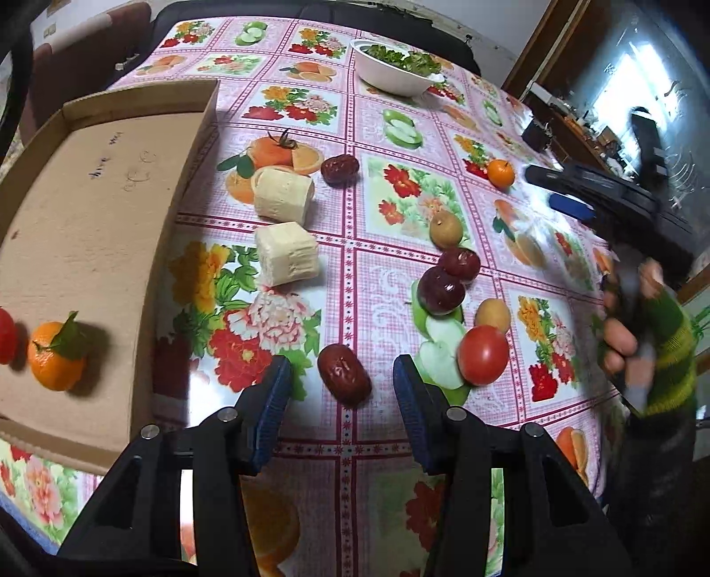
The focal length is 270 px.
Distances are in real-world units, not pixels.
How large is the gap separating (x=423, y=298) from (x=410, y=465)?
0.317ft

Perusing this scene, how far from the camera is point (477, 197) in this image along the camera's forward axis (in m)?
0.247

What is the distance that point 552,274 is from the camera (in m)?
0.230

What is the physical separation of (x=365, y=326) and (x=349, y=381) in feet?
0.131

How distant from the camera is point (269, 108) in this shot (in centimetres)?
23.2

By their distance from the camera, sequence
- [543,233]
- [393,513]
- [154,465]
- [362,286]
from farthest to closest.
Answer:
[543,233] → [362,286] → [393,513] → [154,465]

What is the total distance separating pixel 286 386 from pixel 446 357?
9.7cm

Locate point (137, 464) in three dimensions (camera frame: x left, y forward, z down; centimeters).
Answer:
(6.0, 5.1, 5.1)

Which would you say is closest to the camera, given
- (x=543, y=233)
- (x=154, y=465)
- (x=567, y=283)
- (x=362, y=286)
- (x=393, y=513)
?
(x=154, y=465)

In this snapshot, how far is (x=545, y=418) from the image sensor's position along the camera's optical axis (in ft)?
0.483

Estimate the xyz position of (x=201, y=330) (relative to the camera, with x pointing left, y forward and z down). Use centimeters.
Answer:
(7.1, 12.6, 2.0)

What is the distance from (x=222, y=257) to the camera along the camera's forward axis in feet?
0.484

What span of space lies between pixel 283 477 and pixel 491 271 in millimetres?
206

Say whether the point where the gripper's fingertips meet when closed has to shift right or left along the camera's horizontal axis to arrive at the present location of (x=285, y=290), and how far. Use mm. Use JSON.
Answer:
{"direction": "left", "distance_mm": 30}

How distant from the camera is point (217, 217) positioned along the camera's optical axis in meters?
0.159

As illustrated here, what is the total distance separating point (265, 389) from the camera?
0.305ft

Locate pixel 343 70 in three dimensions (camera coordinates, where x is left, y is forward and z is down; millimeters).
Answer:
(-3, 329, -348)

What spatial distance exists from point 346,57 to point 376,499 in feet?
1.823

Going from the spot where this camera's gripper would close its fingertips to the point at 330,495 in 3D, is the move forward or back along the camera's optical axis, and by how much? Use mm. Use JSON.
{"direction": "back", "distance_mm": 28}

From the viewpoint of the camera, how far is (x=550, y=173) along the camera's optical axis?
0.166 m

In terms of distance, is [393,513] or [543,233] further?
[543,233]

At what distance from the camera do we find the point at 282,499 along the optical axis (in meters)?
0.097

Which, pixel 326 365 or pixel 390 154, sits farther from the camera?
pixel 390 154

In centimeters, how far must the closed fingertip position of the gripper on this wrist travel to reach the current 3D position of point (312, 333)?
2.3

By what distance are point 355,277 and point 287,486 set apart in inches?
4.79

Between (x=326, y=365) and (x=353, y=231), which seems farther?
(x=353, y=231)

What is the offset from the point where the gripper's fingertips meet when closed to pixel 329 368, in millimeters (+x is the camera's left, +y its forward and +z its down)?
(6, -9, 0)
